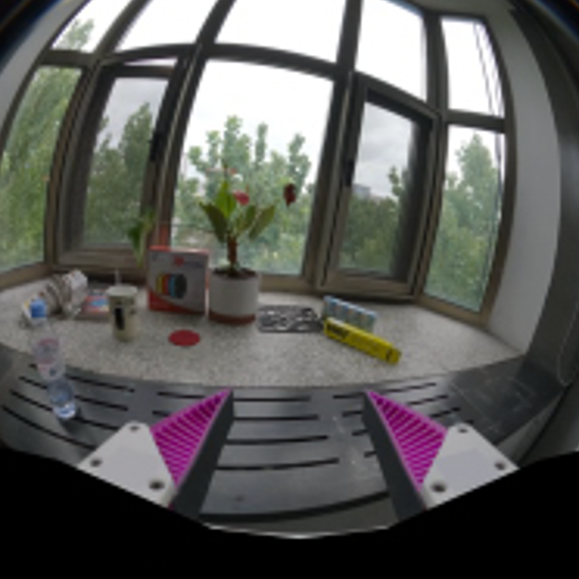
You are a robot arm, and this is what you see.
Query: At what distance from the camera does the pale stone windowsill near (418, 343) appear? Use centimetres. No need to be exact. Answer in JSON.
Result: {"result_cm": 90}
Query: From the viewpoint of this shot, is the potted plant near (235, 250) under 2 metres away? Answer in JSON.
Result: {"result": true}
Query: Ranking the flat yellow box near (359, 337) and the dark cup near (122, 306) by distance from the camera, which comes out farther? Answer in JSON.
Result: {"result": "flat yellow box"}
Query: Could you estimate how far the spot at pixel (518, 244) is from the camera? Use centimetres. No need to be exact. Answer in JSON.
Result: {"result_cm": 97}
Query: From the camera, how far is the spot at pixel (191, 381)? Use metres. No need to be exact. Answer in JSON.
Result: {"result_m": 0.54}
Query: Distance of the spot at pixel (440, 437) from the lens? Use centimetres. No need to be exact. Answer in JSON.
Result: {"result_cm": 9}
